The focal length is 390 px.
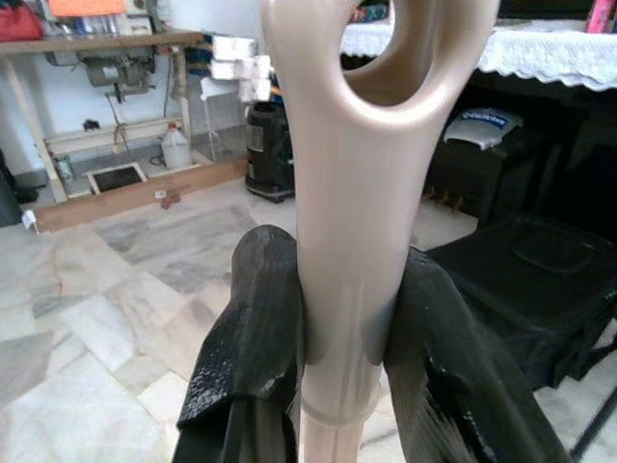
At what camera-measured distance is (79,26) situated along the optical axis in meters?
1.534

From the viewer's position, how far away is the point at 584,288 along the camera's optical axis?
2.956 feet

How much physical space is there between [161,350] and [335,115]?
1101mm

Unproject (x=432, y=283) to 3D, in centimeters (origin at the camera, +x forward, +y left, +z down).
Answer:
(7.7, -2.4, 1.0)

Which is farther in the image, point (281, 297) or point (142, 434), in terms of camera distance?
point (142, 434)

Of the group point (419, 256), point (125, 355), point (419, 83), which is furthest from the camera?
point (125, 355)

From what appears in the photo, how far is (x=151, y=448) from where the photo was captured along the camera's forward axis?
82.3 cm

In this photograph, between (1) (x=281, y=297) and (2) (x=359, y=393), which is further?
(2) (x=359, y=393)

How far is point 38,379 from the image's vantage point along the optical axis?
961 mm

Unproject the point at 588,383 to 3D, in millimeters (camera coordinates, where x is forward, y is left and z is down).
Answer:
(938, -666, 364)

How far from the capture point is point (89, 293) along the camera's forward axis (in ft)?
4.019

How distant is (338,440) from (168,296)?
47.04 inches

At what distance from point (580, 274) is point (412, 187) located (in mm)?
1090

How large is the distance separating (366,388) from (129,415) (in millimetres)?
973

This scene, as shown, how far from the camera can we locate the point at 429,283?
77 millimetres

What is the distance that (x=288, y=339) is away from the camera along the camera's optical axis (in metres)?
0.065

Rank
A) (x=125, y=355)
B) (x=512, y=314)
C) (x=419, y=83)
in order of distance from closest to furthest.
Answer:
(x=419, y=83), (x=512, y=314), (x=125, y=355)

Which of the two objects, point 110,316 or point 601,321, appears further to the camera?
point 110,316

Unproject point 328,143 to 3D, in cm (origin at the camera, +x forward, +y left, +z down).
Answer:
(5.8, -0.2, -1.3)

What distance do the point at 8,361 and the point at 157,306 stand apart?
0.377m

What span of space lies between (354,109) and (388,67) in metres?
0.018

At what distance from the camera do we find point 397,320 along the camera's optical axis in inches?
3.10

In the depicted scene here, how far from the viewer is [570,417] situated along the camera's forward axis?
34.07 inches
